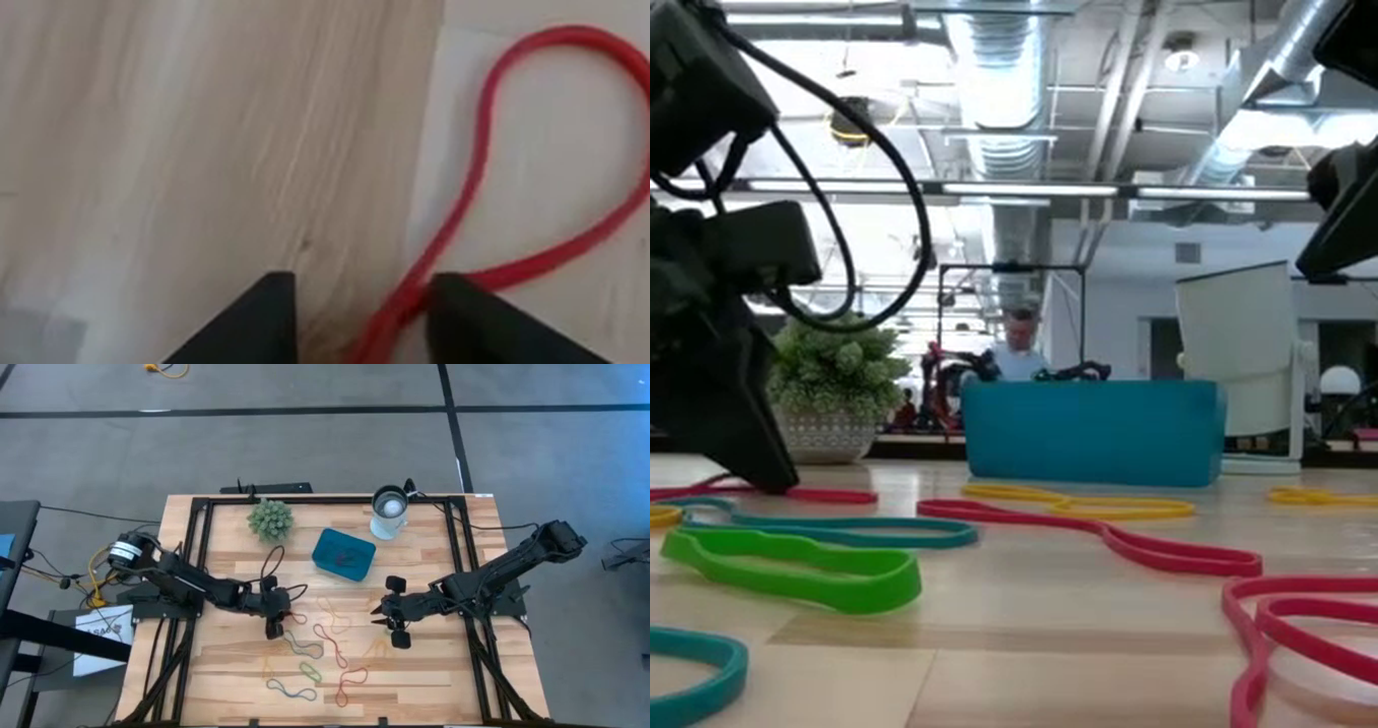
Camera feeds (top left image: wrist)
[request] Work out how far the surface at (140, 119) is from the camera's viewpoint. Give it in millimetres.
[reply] 111mm
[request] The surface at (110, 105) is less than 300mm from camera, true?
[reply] yes
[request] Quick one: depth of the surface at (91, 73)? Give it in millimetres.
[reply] 112mm
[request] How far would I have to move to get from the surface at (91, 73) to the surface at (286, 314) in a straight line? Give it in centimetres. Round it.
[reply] 5cm
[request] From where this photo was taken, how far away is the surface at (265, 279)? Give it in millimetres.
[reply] 104mm
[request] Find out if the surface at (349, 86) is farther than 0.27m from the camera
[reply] no
